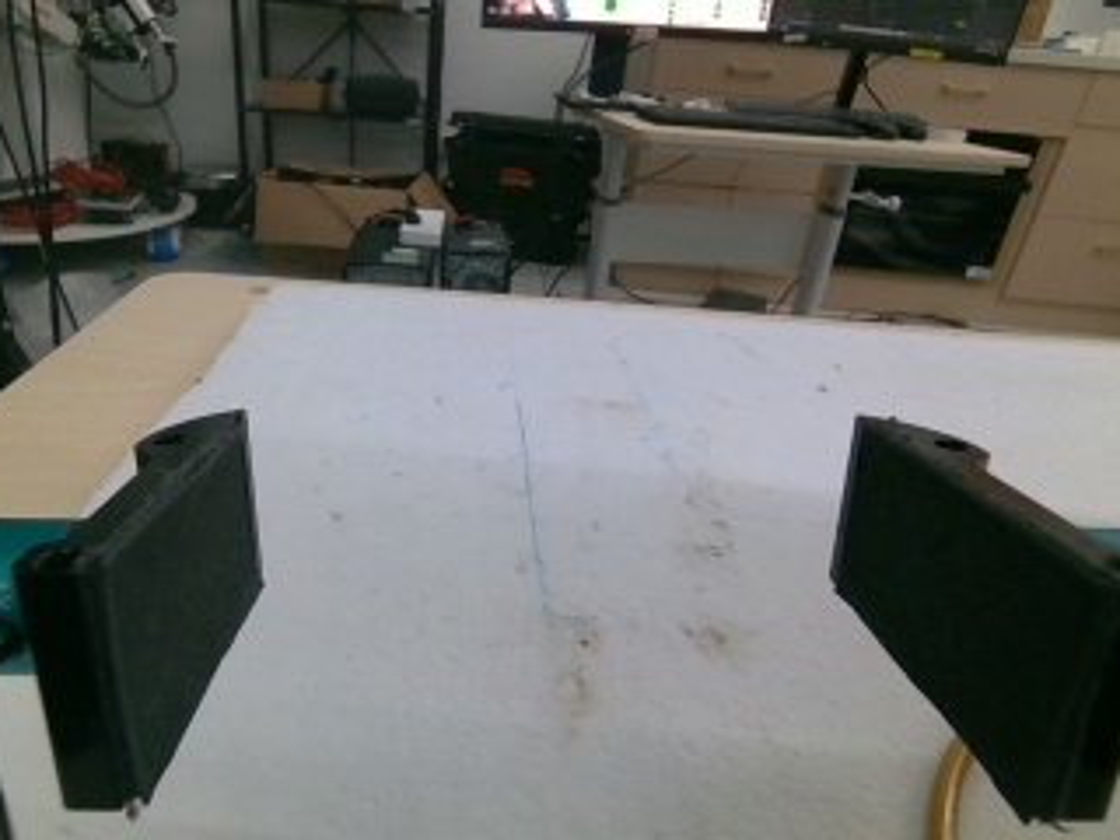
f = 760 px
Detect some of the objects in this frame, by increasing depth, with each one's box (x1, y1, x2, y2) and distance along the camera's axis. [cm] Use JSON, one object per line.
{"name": "black keyboard", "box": [637, 105, 864, 136], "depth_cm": 150.6}
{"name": "black keyboard", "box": [724, 98, 928, 140], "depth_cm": 159.2}
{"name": "wooden desk", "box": [584, 112, 1029, 315], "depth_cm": 195.2}
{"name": "wooden drawer cabinet", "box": [872, 60, 1088, 136], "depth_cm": 240.4}
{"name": "wooden drawer cabinet", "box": [651, 38, 844, 98], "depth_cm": 241.8}
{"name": "wooden drawer cabinet", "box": [630, 150, 822, 196], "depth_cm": 249.6}
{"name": "cardboard box", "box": [256, 164, 455, 259], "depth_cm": 252.0}
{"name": "wooden drawer cabinet", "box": [634, 182, 816, 214], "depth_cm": 253.0}
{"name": "black storage case", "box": [444, 112, 602, 266], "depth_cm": 279.6}
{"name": "cardboard box", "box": [262, 80, 329, 112], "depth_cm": 289.0}

